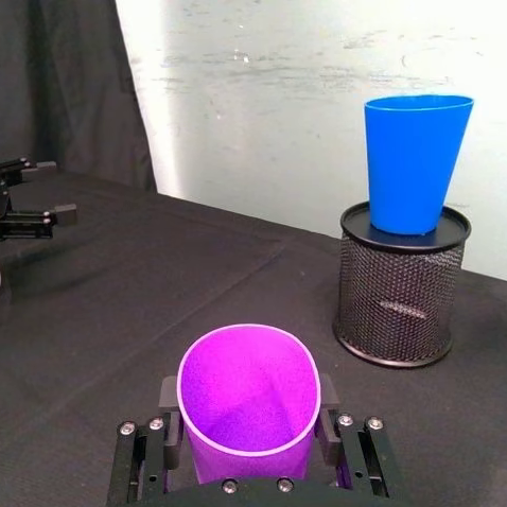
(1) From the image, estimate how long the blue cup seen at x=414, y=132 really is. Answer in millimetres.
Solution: 94
